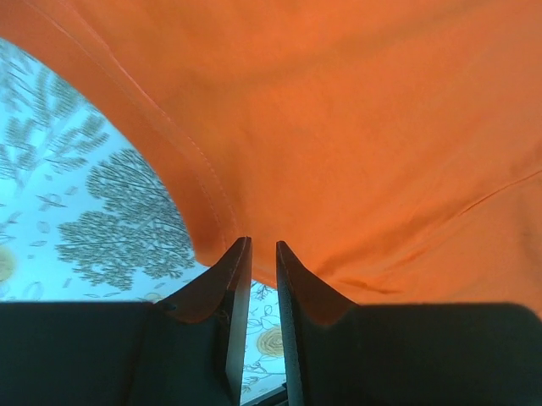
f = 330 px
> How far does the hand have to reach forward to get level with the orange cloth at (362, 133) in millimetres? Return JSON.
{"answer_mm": 65}
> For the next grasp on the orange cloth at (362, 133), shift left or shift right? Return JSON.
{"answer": "right"}
